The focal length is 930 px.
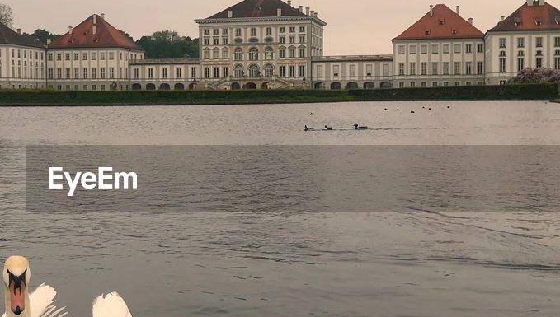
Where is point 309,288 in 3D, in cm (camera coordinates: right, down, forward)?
(37, 164, 1177)

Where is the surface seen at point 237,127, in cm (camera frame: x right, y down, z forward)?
(-252, -184, 5477)

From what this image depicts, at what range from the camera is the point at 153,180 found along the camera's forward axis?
24174 mm

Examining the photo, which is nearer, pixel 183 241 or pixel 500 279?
pixel 500 279

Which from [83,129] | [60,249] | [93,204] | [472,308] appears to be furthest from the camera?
[83,129]

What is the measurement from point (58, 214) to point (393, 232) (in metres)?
6.60

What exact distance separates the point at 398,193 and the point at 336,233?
585cm

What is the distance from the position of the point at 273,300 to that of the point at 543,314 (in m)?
3.01

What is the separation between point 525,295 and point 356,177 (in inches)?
541

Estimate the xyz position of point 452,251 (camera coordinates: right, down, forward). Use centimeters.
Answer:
(257, 140, 1430)

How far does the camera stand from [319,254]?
14.1 m

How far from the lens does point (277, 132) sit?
48055mm

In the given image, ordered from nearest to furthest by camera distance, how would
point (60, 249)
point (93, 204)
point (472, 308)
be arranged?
point (472, 308) < point (60, 249) < point (93, 204)

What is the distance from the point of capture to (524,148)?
35681 millimetres

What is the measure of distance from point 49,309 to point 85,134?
124 ft

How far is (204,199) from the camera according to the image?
20.4 m

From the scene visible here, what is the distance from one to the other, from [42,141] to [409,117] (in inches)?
1429

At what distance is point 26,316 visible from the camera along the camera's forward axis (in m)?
6.40

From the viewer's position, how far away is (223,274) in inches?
495

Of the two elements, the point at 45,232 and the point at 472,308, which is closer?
the point at 472,308

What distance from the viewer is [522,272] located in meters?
12.9

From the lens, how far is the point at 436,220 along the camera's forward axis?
17.4 metres
